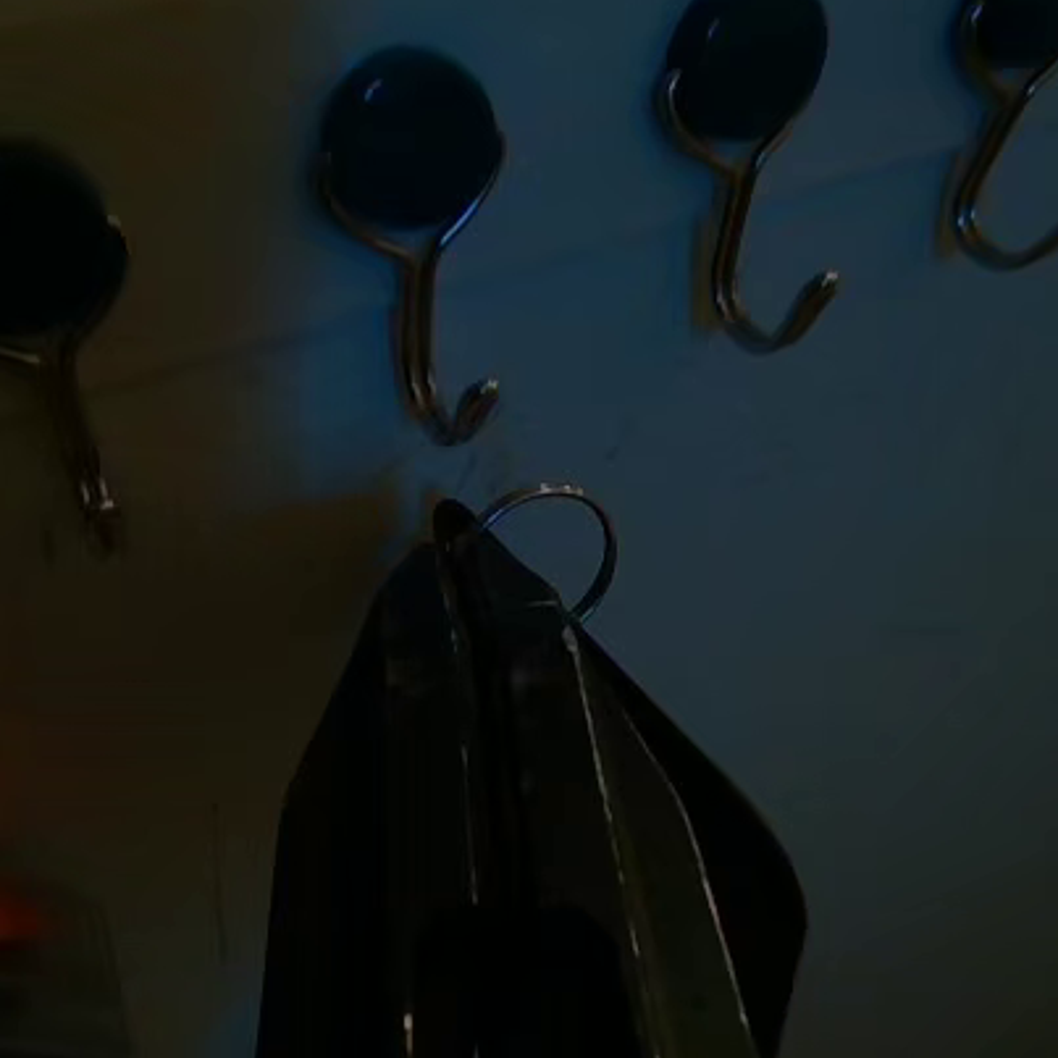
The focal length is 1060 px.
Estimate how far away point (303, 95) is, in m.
0.102
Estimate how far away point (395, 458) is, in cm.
12.4
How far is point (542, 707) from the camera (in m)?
0.080
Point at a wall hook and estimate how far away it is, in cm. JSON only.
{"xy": [410, 137], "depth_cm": 10.4}
